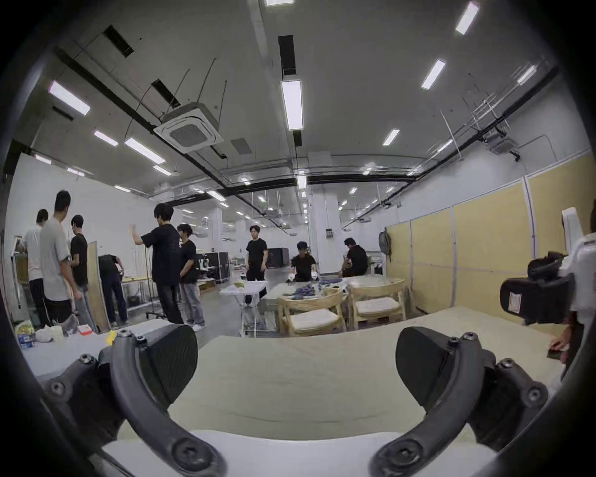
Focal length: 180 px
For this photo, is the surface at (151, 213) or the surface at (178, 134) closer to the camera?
The surface at (178, 134).
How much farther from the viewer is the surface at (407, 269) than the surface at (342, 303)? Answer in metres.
0.51 m.
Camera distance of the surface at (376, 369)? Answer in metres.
0.64 m.
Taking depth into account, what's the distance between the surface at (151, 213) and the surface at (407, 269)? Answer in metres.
7.20 m.
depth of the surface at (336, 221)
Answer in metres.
7.02 m.
